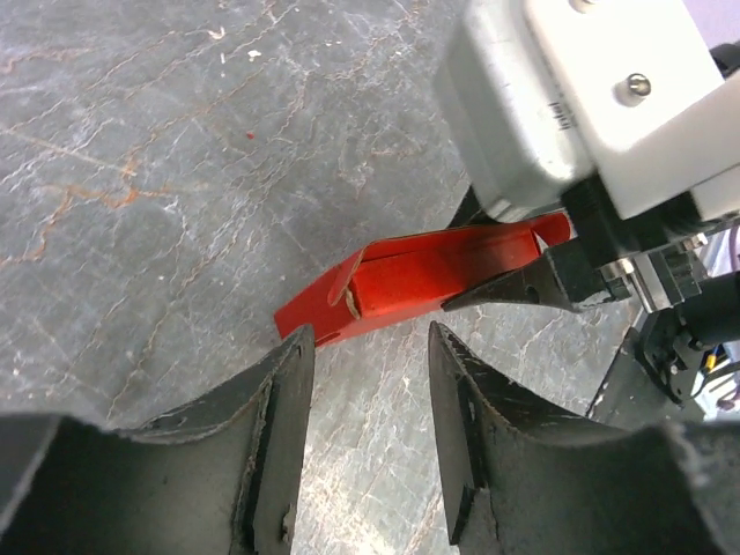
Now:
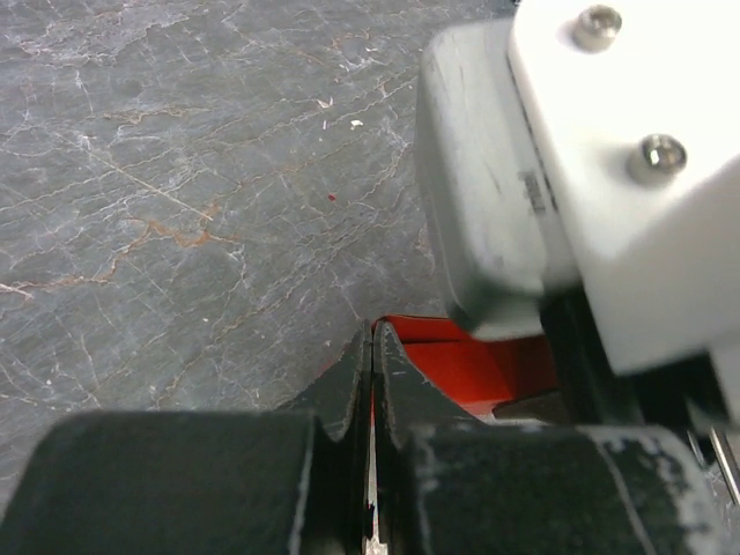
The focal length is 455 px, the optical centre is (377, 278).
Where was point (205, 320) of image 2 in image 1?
[161, 278]
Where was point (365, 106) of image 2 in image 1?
[259, 34]
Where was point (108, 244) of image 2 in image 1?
[27, 217]
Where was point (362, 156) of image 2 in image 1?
[268, 89]
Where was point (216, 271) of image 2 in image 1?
[157, 227]
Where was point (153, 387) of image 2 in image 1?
[129, 353]
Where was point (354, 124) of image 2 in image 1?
[252, 55]
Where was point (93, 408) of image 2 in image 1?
[74, 386]
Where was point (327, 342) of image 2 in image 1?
[282, 277]
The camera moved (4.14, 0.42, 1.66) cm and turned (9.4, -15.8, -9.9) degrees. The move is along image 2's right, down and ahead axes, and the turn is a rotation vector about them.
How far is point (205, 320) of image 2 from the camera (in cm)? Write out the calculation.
In image 1: (161, 278)
Lens distortion: small
With the camera's turn undone = (161, 278) rotated by (-9.4, 15.8, 9.9) degrees = (295, 326)
Parallax in x = 295 − 205 = 90 px
Pixels from centre = 295 − 377 = -82 px
Depth = (focal length × move right − pixels from centre × move ahead) / parallax = (455 × 4.14 − (-82) × 1.66) / 90 = (1883.7 − (-136.12)) / 90 = 2019.82 / 90 = 22.4 cm
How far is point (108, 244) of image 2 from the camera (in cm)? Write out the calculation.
In image 1: (27, 217)
Lens distortion: small
With the camera's turn undone = (27, 217) rotated by (-9.4, 15.8, 9.9) degrees = (205, 255)
Parallax in x = 205 − 108 = 97 px
Pixels from centre = 205 − 377 = -172 px
Depth = (focal length × move right − pixels from centre × move ahead) / parallax = (455 × 4.14 − (-172) × 1.66) / 97 = (1883.7 − (-285.52)) / 97 = 2169.22 / 97 = 22.4 cm
